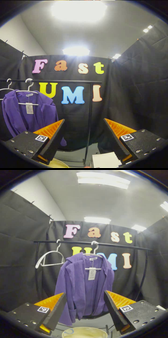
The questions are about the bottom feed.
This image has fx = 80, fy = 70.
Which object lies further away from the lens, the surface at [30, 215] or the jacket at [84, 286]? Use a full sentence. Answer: Of the surface at [30, 215] and the jacket at [84, 286], the more remote from the camera is the surface at [30, 215].
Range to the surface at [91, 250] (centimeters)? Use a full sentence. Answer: The surface at [91, 250] has a depth from the camera of 127.5 cm.
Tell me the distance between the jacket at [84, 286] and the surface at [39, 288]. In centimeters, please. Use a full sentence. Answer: The distance separating the jacket at [84, 286] and the surface at [39, 288] is roughly 97.9 cm.
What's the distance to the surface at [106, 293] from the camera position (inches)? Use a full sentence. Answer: From the viewpoint of this photo, the surface at [106, 293] is 5.2 in away.
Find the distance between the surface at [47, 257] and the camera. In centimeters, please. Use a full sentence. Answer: From the viewpoint of this photo, the surface at [47, 257] is 114.8 cm away.
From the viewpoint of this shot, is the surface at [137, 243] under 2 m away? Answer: Yes.
